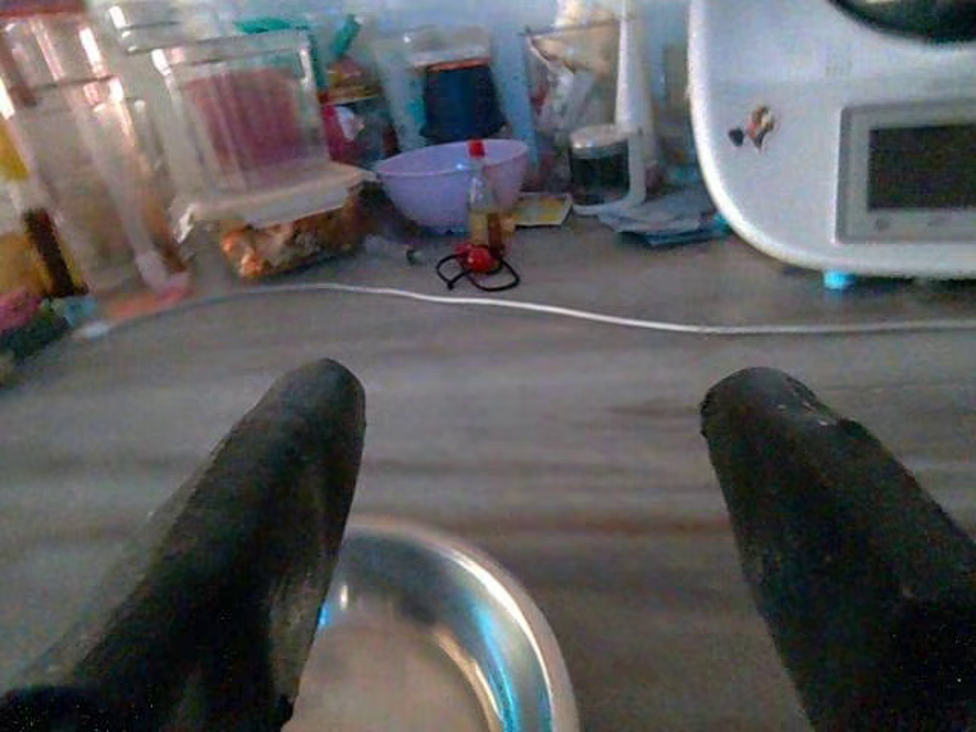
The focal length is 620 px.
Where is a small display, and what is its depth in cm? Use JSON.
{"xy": [920, 166], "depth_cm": 32.7}
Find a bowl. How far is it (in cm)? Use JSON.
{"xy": [412, 183], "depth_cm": 51.4}
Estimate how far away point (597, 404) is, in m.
0.29
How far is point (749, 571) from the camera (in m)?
0.09
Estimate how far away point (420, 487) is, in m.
0.25
